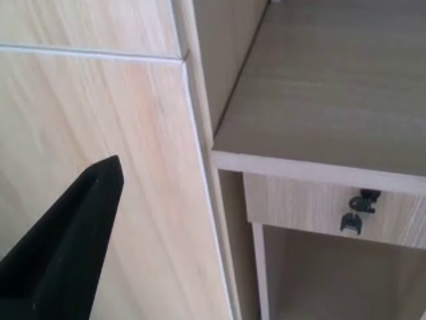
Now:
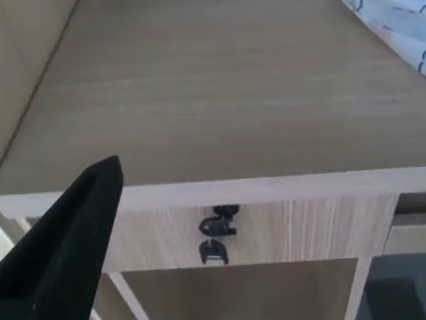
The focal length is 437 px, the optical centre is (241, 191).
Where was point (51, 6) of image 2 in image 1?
[254, 15]
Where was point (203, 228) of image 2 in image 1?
[351, 203]
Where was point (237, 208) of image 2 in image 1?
[379, 194]
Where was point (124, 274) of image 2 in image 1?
[264, 226]
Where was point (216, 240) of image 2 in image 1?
[357, 214]
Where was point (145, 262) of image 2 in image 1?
[291, 220]
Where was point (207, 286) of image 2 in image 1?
[298, 260]
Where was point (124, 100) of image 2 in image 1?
[305, 98]
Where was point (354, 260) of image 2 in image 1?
out of view
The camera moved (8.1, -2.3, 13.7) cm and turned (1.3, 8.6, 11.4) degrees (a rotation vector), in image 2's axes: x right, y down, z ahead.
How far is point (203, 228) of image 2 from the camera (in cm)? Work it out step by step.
In image 1: (351, 203)
Lens distortion: small
With the camera's turn undone = (351, 203) rotated by (-1.3, -8.6, -11.4) degrees = (285, 197)
Parallax in x = 285 − 203 = 82 px
Pixels from centre = 285 − 241 = 44 px
Depth = (focal length × move right − pixels from centre × move ahead) / parallax = (437 × 8.1 − 44 × 13.7) / 82 = (3539.7 − 602.8) / 82 = 2936.9 / 82 = 35.8 cm
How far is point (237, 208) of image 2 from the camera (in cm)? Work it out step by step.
In image 1: (379, 194)
Lens distortion: small
With the camera's turn undone = (379, 194) rotated by (-1.3, -8.6, -11.4) degrees = (309, 184)
Parallax in x = 309 − 237 = 72 px
Pixels from centre = 309 − 241 = 68 px
Depth = (focal length × move right − pixels from centre × move ahead) / parallax = (437 × 8.1 − 68 × 13.7) / 72 = (3539.7 − 931.6) / 72 = 2608.1 / 72 = 36.2 cm
